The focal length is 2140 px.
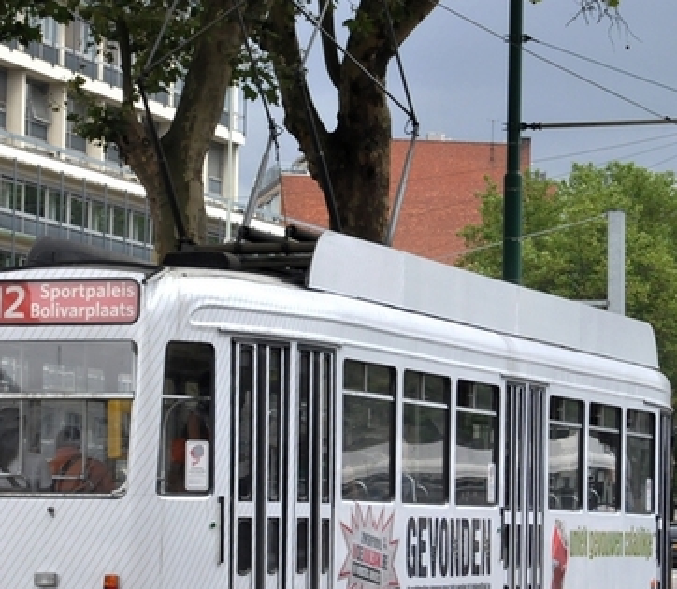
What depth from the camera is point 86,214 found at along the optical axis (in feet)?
236

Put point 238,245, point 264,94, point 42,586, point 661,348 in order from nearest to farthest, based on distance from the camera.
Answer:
point 42,586, point 238,245, point 264,94, point 661,348

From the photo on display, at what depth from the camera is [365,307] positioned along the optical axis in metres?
14.9

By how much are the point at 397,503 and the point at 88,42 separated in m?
11.8

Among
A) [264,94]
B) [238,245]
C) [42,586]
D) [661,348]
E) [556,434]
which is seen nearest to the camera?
[42,586]

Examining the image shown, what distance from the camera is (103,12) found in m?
21.6

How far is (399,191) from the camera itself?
19471mm

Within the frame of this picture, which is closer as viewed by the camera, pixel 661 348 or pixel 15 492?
pixel 15 492

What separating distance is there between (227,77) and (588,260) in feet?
151

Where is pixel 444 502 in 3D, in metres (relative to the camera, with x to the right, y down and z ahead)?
(0.79, 1.56, 16.04)

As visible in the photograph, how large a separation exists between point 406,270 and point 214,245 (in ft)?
4.95

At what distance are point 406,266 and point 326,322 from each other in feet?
5.94

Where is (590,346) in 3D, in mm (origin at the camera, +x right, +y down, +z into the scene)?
(2329, 485, 19808)

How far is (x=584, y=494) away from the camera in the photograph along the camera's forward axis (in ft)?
62.1

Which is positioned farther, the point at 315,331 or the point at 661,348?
the point at 661,348

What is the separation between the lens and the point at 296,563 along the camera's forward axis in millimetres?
13719

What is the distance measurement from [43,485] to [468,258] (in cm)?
5872

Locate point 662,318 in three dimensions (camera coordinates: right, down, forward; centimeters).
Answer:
(1017, 76, 6704)

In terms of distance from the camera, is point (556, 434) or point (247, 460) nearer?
point (247, 460)

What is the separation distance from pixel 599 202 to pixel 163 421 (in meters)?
56.3

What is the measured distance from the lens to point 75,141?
2896 inches

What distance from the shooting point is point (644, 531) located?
2057 centimetres

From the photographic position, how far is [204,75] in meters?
20.3
